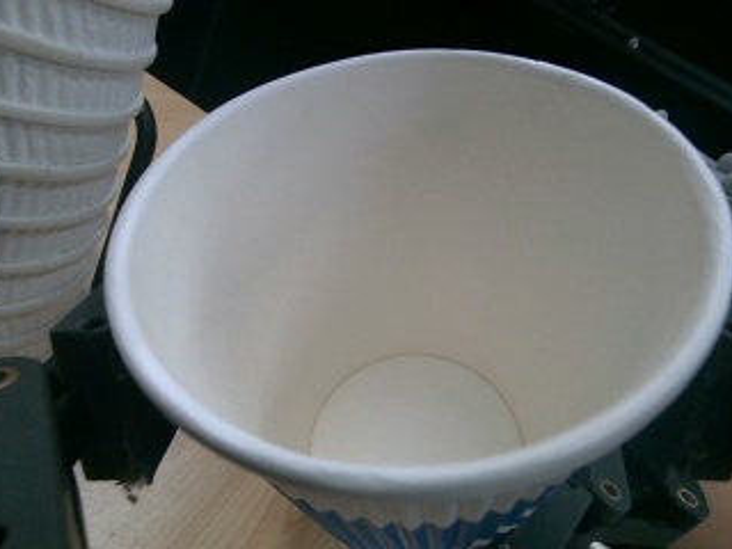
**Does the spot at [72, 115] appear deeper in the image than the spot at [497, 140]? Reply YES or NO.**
YES.

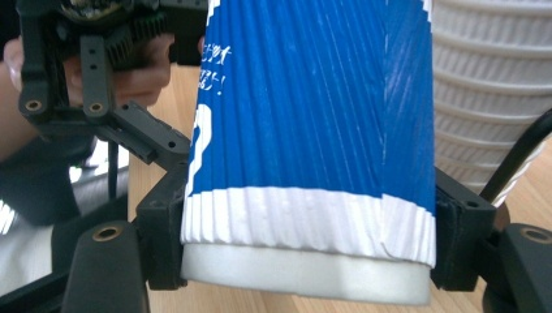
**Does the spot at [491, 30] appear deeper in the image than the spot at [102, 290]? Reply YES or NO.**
YES.

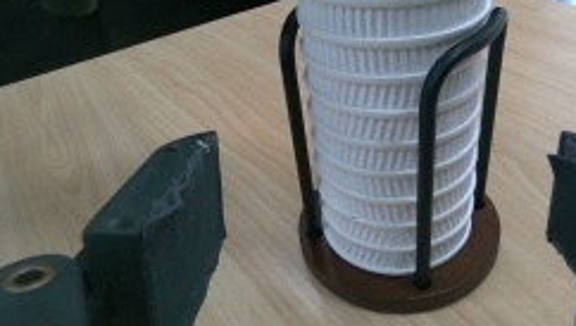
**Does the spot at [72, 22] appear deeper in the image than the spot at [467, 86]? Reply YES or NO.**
YES.

